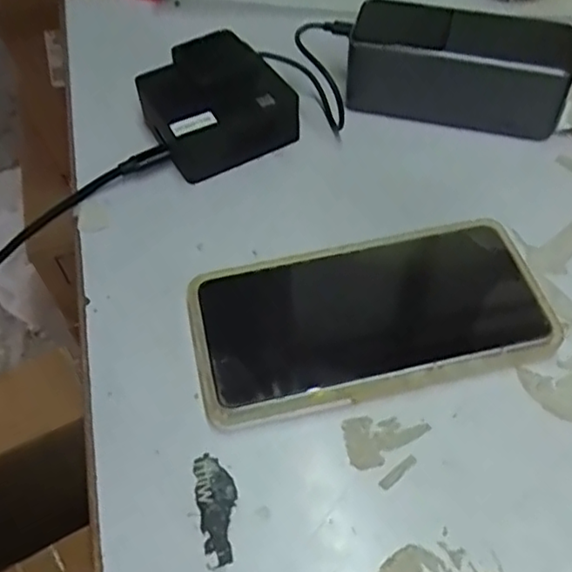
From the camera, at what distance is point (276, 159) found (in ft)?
1.296

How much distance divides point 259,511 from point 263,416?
3.9 centimetres

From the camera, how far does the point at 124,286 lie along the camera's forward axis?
34.6cm

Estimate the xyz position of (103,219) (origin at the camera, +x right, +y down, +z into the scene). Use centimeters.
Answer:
(-10.5, -3.8, 37.0)

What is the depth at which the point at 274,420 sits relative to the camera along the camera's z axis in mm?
283

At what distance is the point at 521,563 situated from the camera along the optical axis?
252 millimetres

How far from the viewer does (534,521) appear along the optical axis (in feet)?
0.861

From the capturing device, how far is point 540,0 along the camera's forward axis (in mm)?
472

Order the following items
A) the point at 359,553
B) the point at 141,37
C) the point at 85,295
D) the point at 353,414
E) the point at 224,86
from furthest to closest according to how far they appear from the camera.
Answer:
the point at 141,37 → the point at 224,86 → the point at 85,295 → the point at 353,414 → the point at 359,553

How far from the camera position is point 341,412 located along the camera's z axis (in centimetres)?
28.6

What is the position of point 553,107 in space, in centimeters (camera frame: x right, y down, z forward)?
(16.1, -10.7, 38.4)

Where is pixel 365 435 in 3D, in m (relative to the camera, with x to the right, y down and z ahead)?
(0.035, 0.066, 0.283)

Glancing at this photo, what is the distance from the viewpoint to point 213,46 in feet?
1.265

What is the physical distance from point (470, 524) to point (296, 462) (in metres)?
0.075

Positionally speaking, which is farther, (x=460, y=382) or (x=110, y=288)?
(x=110, y=288)

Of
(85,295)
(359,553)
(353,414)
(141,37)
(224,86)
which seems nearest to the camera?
(359,553)

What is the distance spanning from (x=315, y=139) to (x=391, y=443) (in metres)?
0.201

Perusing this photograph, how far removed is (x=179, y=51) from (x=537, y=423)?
0.287 m

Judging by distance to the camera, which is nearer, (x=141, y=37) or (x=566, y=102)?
(x=566, y=102)

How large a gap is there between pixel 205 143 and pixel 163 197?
40 mm

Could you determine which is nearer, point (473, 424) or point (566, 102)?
point (473, 424)

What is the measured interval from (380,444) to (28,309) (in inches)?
39.96

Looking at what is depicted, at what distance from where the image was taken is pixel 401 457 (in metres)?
0.279
